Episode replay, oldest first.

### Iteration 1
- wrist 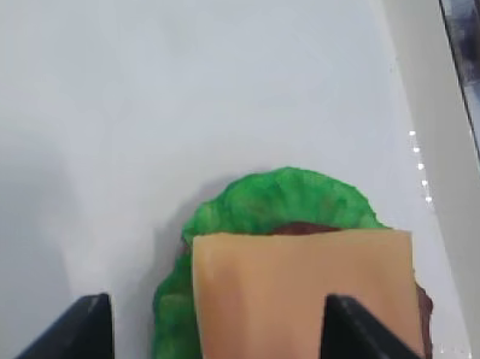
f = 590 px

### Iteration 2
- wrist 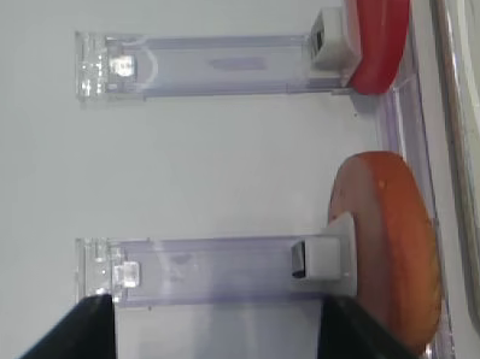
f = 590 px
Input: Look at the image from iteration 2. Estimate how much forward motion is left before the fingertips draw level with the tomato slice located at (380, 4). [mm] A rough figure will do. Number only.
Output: 172
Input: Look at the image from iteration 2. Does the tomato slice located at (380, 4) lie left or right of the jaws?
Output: right
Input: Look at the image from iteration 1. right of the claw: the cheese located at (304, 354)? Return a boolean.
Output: true
